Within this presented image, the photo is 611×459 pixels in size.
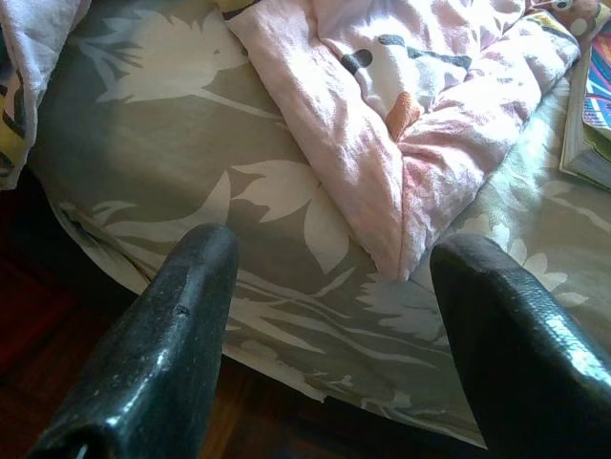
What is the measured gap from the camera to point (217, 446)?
0.49 m

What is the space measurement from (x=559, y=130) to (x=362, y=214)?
0.14 metres

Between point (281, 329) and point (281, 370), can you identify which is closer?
point (281, 329)

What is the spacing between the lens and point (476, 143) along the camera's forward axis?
18.9cm

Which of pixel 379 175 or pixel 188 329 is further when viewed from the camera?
pixel 379 175

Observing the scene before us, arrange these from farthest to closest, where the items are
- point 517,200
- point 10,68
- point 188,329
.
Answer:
point 517,200
point 10,68
point 188,329

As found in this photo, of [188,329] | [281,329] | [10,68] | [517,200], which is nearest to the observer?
[188,329]

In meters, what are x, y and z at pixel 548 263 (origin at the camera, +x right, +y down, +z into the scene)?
(0.128, 0.017, 0.203)

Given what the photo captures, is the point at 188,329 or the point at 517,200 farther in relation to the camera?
the point at 517,200

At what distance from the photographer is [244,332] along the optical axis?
0.988ft

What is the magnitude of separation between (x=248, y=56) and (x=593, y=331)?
233 millimetres

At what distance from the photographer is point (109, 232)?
26.3 cm

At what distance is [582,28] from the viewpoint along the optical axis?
258 millimetres

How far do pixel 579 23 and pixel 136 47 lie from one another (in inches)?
11.18

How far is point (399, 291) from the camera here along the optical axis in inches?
8.38

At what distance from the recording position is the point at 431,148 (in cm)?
18.6

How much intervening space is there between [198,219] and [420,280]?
0.13 meters

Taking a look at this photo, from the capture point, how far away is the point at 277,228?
0.691 ft

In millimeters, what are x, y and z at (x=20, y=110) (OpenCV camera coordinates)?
(-123, -52, 165)

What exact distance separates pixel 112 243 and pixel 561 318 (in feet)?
0.99

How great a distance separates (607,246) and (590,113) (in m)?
0.08

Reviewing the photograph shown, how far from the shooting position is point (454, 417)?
1.030 ft

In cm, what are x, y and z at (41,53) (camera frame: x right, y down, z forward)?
(-11.2, -7.5, 16.2)
